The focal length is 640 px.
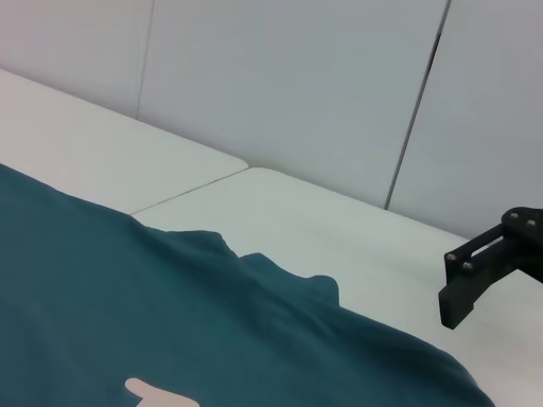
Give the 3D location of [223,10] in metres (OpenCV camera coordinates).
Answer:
(-0.064, -0.256, 0.854)

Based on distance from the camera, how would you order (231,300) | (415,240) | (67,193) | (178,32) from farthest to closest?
(178,32), (415,240), (67,193), (231,300)

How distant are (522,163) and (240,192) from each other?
32.5cm

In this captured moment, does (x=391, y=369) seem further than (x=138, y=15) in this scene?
No

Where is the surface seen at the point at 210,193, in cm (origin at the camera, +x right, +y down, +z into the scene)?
(-6.8, -1.1, 71.8)

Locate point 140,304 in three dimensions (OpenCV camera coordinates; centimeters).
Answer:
(-9.3, 7.2, 45.8)

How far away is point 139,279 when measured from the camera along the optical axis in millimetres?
492

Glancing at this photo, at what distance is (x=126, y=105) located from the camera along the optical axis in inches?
37.28

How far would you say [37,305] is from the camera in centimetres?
42.8

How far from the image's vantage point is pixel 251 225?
0.659 m

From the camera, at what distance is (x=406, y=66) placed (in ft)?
2.551

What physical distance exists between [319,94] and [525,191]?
0.892ft

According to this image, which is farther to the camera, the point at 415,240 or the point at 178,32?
the point at 178,32

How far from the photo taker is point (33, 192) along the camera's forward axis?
23.29 inches

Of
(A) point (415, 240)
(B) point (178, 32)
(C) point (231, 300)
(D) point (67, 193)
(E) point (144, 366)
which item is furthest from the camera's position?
(B) point (178, 32)

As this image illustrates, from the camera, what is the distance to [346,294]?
22.25 inches

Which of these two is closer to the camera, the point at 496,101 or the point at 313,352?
the point at 313,352

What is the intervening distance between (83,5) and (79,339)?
0.667 metres

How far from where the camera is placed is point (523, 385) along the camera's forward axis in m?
0.496

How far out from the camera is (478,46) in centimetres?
74.1

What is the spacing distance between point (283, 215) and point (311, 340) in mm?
262

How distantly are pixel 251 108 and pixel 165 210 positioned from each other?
27.8cm

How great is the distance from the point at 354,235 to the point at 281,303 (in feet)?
0.758
